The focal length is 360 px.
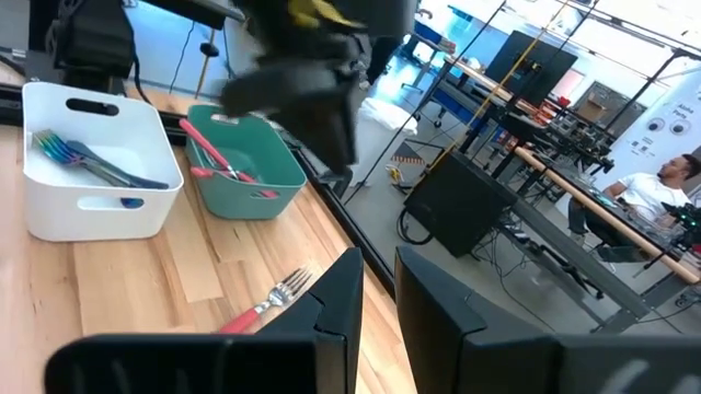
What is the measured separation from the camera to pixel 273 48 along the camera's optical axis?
0.759 ft

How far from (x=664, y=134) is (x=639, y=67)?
0.70 meters

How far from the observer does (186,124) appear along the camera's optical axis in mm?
535

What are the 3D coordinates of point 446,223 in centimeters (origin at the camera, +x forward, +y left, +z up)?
(258.7, -71.7, -18.4)

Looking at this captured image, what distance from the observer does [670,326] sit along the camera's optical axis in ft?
10.46

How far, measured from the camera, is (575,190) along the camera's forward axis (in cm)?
230.2

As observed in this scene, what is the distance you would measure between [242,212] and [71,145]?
9.01 inches

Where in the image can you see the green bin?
[261, 178]

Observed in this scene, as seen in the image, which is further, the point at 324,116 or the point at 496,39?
the point at 496,39

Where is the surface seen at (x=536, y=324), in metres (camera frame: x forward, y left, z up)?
(2.412, -1.290, -0.863)

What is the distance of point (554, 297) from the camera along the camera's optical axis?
287.4 cm

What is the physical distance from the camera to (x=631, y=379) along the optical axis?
35 mm

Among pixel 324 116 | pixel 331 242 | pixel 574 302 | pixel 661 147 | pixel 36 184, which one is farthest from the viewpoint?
pixel 661 147

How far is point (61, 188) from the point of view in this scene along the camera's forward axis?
1.051 ft

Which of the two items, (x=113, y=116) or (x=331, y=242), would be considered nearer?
(x=113, y=116)

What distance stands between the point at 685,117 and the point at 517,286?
2.40m

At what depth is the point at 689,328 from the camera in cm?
329.2

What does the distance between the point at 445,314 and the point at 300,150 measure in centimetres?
71.1

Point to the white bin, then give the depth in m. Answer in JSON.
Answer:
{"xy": [44, 203], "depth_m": 0.322}
